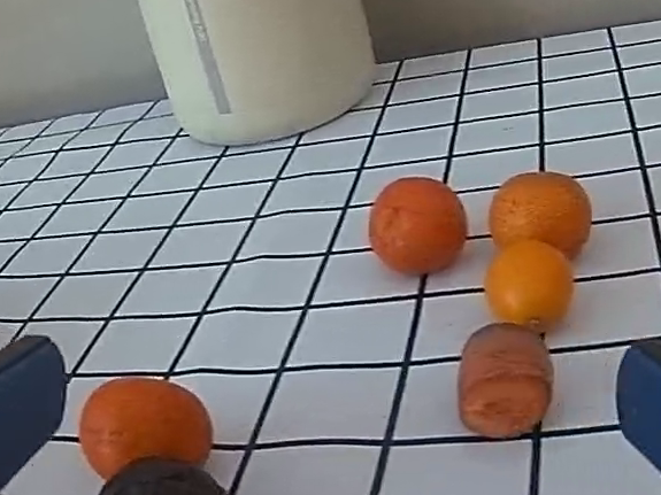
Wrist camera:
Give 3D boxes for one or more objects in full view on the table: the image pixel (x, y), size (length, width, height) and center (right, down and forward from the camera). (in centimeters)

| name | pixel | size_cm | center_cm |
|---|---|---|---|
| reddish brown fruit | [505, 387] | [2.6, 2.2, 2.7] | [5.3, 4.3, 25.1] |

